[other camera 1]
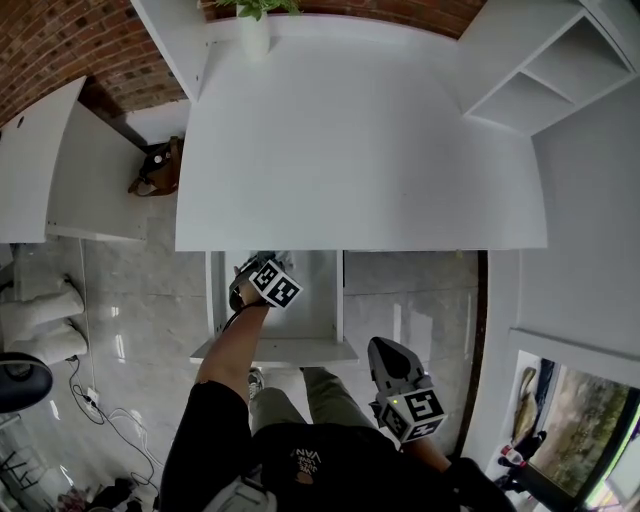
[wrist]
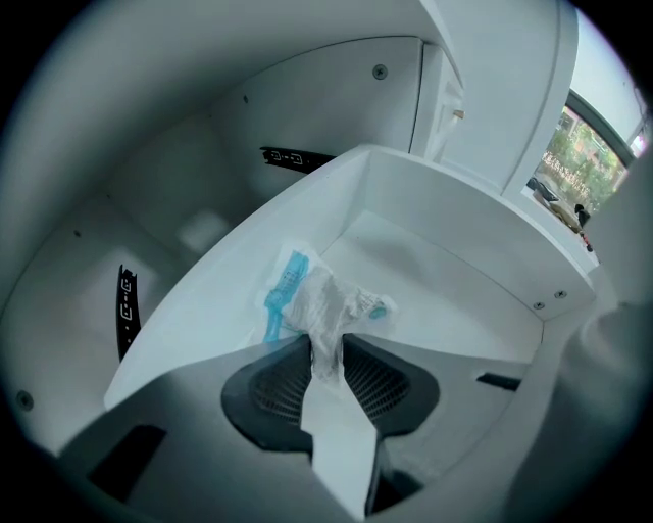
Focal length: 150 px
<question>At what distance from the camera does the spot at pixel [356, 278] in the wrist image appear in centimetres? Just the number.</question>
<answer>15.1</answer>
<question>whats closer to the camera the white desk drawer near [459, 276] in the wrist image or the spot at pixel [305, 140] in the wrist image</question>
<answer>white desk drawer near [459, 276] in the wrist image</answer>
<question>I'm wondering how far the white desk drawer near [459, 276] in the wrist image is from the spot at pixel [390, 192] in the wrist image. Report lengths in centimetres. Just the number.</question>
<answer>12.3</answer>
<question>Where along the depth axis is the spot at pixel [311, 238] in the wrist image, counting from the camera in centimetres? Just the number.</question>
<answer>14.5</answer>
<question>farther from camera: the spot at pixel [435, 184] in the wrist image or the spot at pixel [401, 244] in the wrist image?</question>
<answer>spot at pixel [401, 244] in the wrist image</answer>
